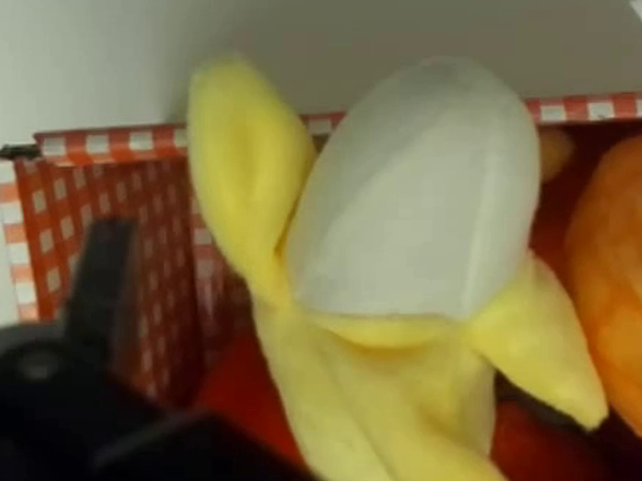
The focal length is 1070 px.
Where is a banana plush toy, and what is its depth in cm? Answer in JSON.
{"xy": [370, 233], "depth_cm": 21.1}
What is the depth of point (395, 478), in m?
0.218
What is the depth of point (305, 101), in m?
0.356
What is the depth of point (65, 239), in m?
0.288
